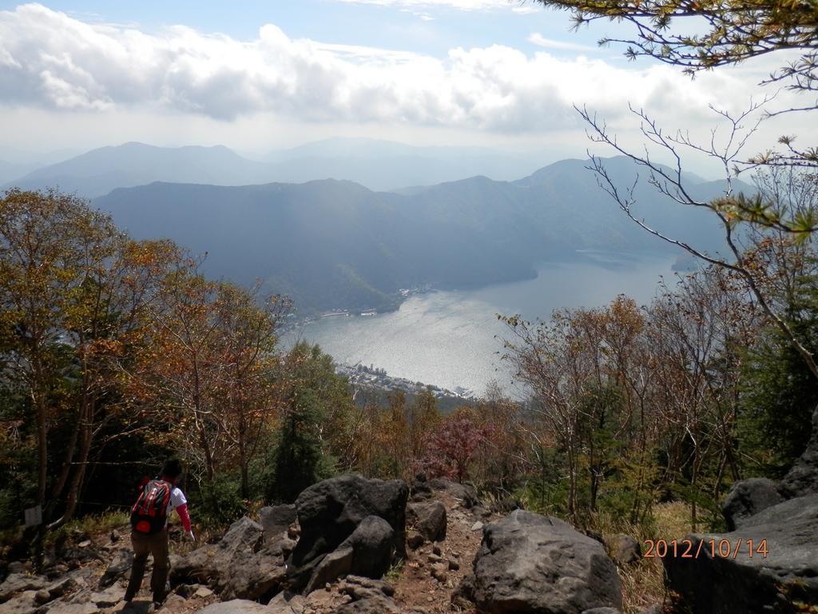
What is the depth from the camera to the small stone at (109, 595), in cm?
580.9
